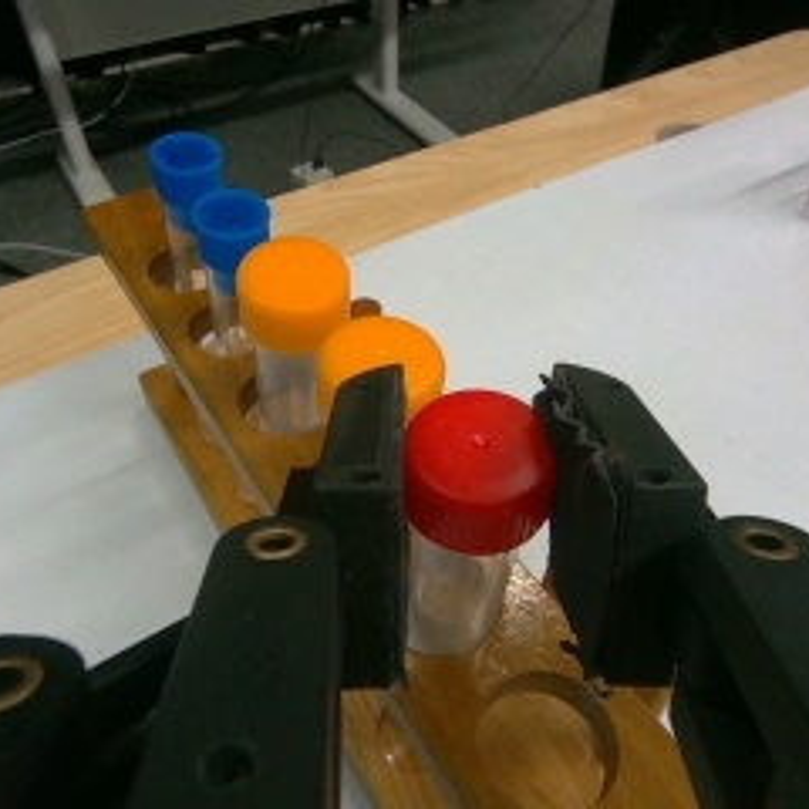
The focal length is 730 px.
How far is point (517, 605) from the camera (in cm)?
12.9
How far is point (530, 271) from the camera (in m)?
0.341
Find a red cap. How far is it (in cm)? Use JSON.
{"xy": [480, 463], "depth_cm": 8.9}
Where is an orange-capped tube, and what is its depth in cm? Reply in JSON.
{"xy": [294, 267], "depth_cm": 13.3}
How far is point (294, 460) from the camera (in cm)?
14.6
